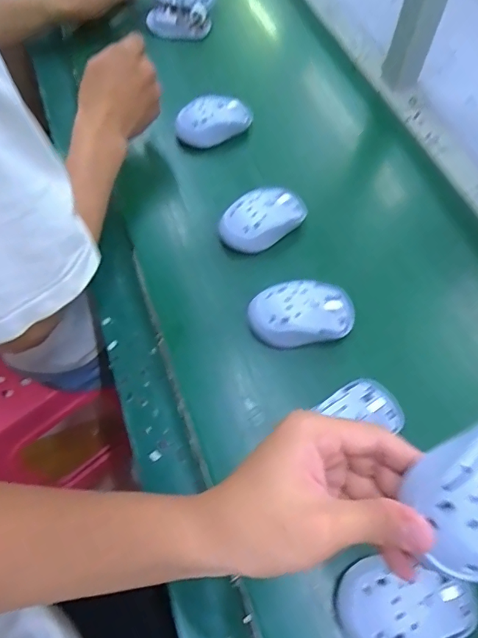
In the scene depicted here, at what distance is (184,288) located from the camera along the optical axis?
50.1cm

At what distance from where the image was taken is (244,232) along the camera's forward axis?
48.5cm

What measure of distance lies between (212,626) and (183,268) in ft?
1.110

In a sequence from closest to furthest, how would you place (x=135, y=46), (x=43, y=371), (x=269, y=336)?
(x=269, y=336), (x=135, y=46), (x=43, y=371)

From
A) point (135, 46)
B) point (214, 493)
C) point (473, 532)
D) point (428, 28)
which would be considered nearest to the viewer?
point (473, 532)

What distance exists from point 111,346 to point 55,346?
0.639 ft

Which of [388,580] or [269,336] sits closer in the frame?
[388,580]

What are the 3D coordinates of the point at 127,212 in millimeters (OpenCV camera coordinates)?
(-135, -129, 549)

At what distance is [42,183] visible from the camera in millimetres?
323

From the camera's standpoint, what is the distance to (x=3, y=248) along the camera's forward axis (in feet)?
1.073

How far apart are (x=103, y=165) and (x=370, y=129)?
17.15 inches

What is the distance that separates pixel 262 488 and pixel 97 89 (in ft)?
1.420

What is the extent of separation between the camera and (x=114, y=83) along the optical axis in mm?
474

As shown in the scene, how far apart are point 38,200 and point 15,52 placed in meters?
0.478

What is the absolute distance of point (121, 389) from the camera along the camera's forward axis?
0.427 metres

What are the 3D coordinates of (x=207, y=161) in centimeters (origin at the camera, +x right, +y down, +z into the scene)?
(-4.1, -20.7, 59.6)

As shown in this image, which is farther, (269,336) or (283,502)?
(269,336)

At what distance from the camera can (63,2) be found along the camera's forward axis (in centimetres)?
62.8

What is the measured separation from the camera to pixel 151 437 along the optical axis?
1.331 ft

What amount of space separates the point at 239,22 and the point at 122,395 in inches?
23.43

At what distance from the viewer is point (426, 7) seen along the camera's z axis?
1.741 ft

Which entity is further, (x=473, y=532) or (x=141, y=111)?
(x=141, y=111)

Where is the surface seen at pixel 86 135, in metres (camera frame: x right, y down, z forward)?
(-0.152, -0.183, 0.451)
